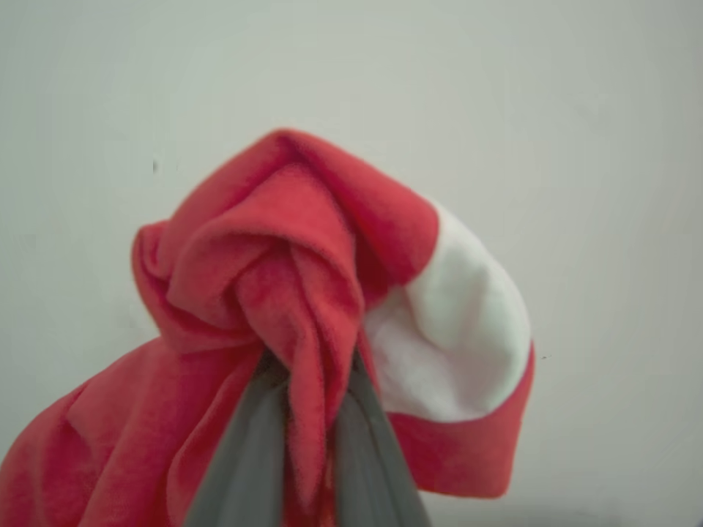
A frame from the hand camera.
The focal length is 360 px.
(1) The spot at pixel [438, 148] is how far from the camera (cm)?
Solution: about 37.8 cm
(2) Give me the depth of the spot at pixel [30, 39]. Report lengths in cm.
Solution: about 25.9 cm
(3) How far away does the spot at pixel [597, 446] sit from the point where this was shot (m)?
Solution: about 0.506 m
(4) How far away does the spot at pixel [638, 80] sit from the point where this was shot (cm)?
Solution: about 39.7 cm
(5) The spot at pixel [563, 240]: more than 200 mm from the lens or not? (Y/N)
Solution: Y
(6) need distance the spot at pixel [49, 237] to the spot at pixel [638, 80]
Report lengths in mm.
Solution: about 606 mm
